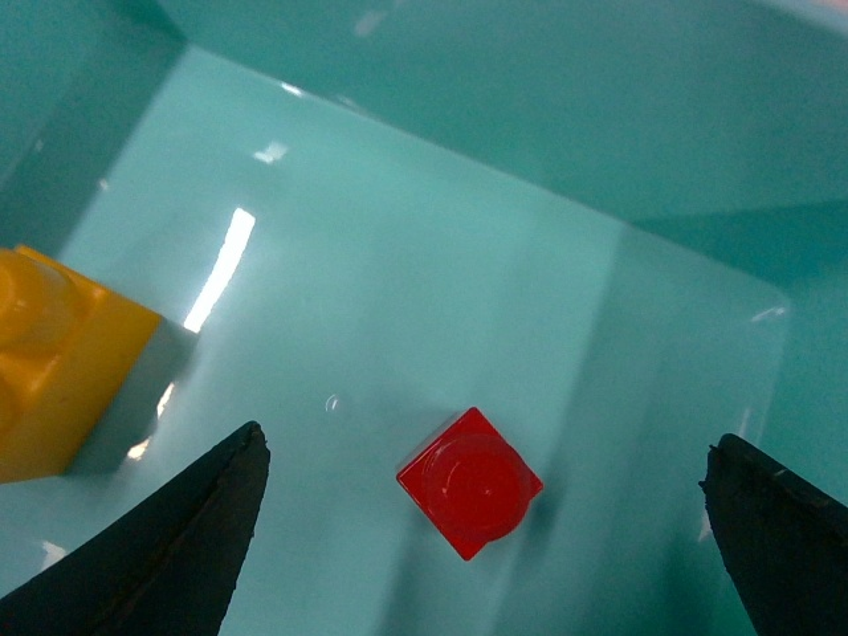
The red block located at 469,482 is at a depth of 5.1 in.
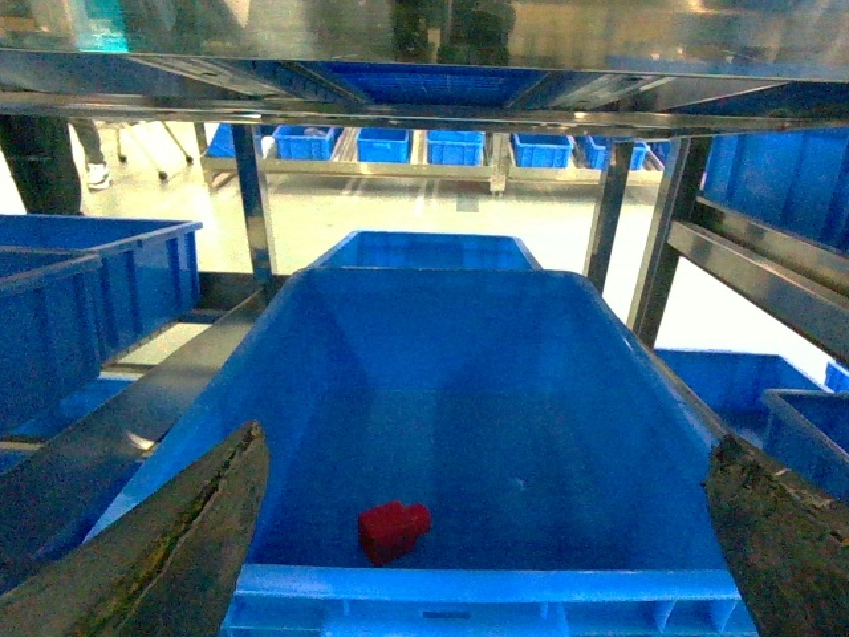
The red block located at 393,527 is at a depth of 16.7 in.
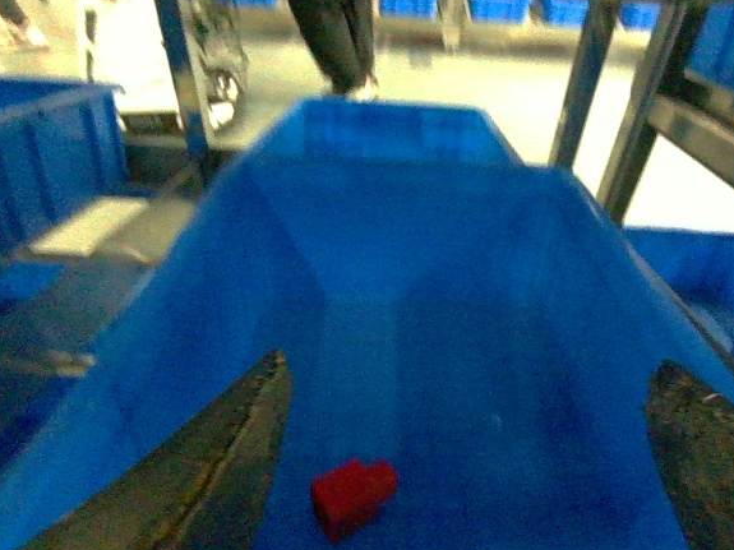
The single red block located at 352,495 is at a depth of 13.2 in.
